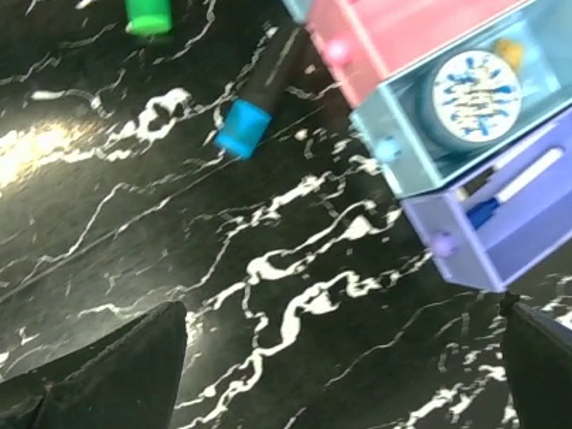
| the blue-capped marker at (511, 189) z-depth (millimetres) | 425 |
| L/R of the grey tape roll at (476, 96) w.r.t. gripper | right |
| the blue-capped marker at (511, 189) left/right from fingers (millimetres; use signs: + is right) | +129 |
